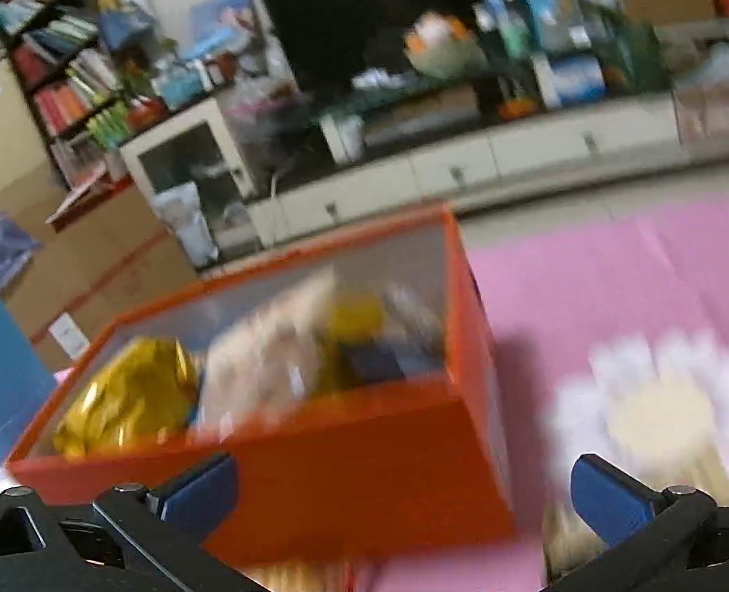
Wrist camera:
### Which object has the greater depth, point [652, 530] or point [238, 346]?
Point [238, 346]

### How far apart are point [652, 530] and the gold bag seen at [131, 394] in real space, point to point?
0.28 meters

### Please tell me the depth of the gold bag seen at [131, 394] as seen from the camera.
0.28 meters

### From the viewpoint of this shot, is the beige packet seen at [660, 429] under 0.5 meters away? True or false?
True

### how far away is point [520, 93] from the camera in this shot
1.45 meters

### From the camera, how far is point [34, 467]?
0.24 meters

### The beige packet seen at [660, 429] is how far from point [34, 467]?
0.35 meters

